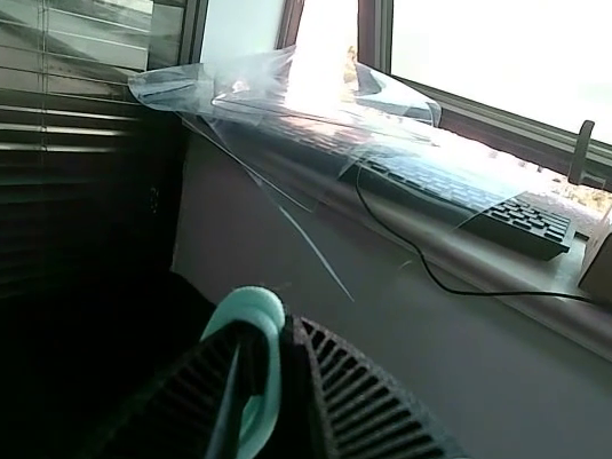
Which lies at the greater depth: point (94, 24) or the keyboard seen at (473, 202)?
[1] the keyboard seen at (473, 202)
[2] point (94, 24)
2
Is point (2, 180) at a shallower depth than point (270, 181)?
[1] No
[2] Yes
1
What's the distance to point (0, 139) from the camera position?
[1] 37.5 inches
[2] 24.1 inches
2
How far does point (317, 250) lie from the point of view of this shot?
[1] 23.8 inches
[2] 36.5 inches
1
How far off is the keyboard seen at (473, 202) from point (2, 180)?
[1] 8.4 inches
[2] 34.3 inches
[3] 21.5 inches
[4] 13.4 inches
3
